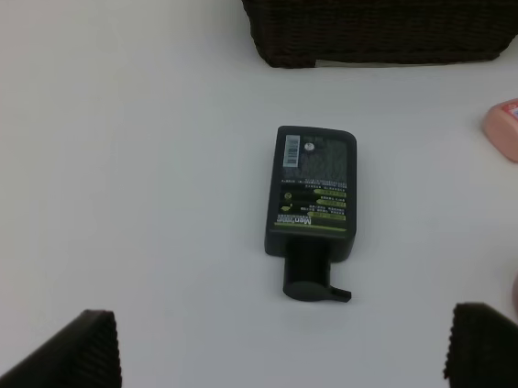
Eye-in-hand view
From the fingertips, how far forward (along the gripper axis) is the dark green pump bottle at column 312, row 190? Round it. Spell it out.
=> Twenty-seven centimetres
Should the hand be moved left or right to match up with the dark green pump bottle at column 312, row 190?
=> Right
